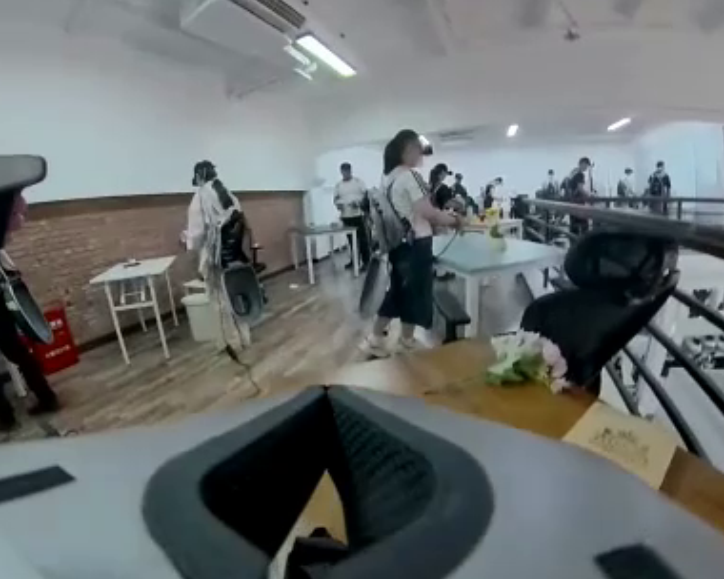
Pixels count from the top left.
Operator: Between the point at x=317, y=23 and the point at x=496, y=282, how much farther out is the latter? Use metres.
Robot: 1.13 meters
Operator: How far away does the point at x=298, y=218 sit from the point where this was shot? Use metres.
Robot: 4.69 meters
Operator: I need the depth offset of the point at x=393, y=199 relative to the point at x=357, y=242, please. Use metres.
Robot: -2.49 meters
